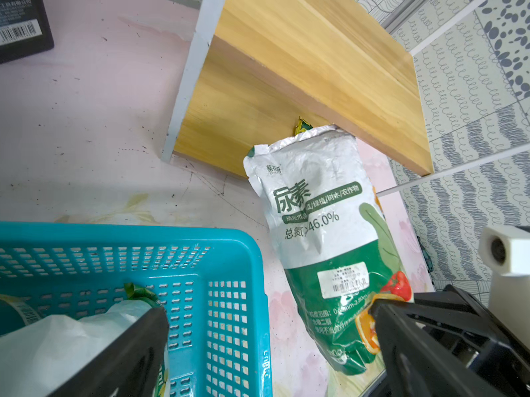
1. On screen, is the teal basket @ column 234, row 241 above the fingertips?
Yes
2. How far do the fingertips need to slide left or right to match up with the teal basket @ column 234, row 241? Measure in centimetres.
Left: 3.9 cm
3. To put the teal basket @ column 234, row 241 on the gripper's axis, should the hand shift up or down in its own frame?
Down
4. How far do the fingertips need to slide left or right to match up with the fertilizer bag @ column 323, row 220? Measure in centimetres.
Right: 4.1 cm
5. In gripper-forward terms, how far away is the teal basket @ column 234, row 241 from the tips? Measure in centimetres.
12.2 cm
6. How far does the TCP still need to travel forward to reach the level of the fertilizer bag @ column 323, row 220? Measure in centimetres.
9.1 cm
